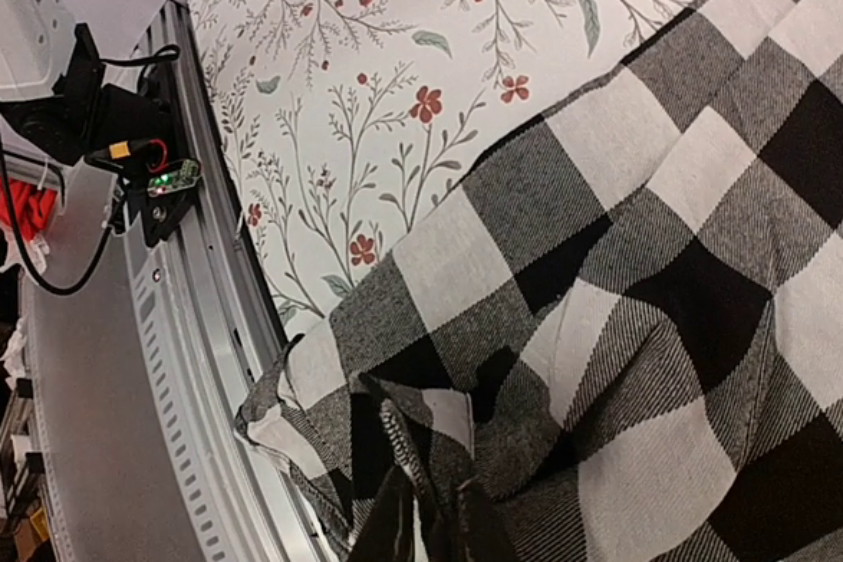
Q1. From this vantage point, how far off is the checked cloth located at column 608, row 371? Round it. Write numbers in words.
A1. thirteen centimetres

Q2. Would you say the checked cloth located at column 608, row 371 is left or right of the gripper?
A2. right

